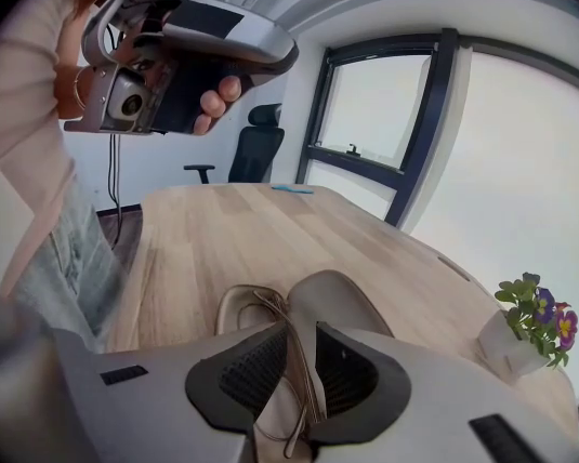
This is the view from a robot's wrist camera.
[INFO] point x=301, y=251 depth (from camera): 29.8 cm
[INFO] d(point x=413, y=288, point x=187, y=304): 36.9 cm
[INFO] point x=292, y=263 depth value: 26.5 cm
